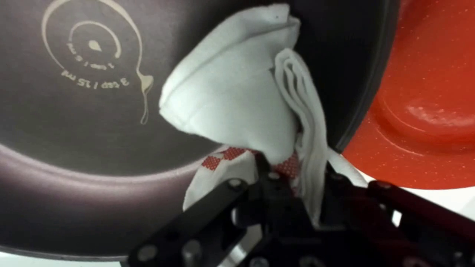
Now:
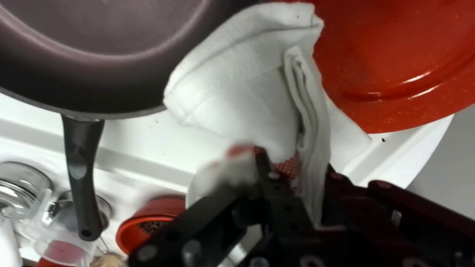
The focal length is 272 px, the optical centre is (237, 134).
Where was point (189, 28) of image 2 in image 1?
hidden
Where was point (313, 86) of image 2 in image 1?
moved
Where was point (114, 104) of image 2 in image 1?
hidden
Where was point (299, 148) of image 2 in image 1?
moved
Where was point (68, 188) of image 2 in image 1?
out of view
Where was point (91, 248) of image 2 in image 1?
out of view
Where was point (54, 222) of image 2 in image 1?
out of view
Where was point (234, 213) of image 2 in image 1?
on the gripper
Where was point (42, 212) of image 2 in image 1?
out of view
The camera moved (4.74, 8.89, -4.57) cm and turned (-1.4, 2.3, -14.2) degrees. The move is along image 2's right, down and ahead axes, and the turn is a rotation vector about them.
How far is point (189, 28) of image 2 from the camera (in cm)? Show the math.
Same point in image 1: hidden, so can't triangulate
Estimated depth ≈ 25.1 cm
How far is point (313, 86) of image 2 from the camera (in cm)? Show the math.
Same point in image 1: it moved, so can't triangulate
Estimated depth ≈ 13.5 cm
